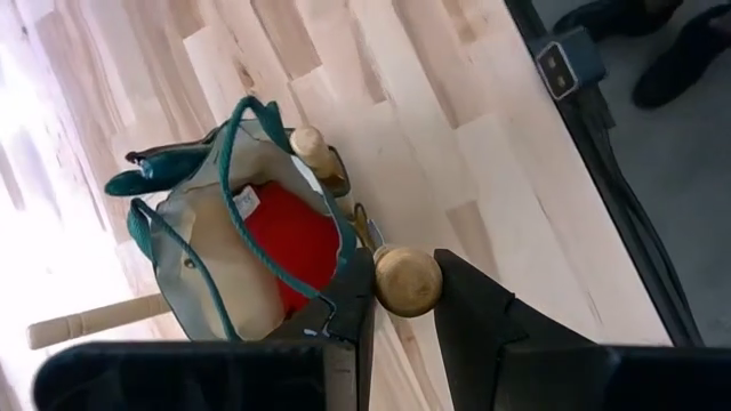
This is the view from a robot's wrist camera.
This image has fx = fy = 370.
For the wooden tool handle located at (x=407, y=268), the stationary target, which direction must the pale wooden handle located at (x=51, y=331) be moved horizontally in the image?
right

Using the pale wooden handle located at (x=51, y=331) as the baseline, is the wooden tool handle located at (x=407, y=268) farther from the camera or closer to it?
closer

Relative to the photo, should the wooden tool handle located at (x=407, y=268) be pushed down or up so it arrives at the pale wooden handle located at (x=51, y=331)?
down

